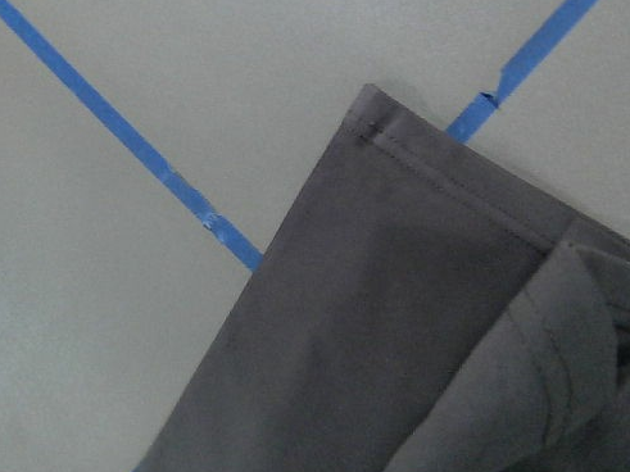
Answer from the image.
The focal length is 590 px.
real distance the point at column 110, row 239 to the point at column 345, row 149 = 0.132 m.
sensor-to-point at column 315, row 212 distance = 0.269 m.
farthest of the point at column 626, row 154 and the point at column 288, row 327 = The point at column 288, row 327.
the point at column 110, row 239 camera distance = 0.306 m.
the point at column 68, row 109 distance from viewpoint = 0.310 m.
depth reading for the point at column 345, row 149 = 0.263 m.
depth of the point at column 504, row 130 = 0.239 m.
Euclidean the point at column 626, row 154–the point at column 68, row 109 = 0.265 m.
